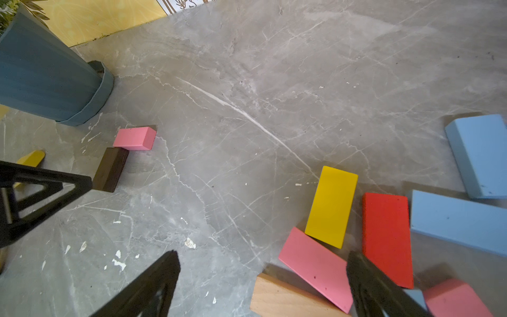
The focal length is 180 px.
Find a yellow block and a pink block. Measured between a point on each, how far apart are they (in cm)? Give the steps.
Yellow block: at (326, 226), depth ~ 15.3 cm
Pink block: at (321, 267), depth ~ 14.4 cm
Difference across the image ~ 2.9 cm
Depth difference = 15.3 - 14.4 = 0.9 cm
Distance = sqrt(difference across the image**2 + depth difference**2) = sqrt(2.9**2 + 0.9**2) = 3.0 cm
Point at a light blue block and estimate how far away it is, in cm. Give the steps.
Position in the image: (465, 222)
Edge pixels: (454, 242), (465, 200)
Size in the image = sqrt((465 - 454)**2 + (242 - 200)**2) = 43 px
Physical size ~ 3.0 cm
Depth = focal length * physical size / size in the image = 180 * 3.0 / 43 = 12.6 cm
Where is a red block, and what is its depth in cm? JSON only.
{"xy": [386, 223], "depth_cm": 14.0}
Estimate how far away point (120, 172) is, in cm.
26.3
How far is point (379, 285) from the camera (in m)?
0.071
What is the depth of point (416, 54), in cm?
19.5
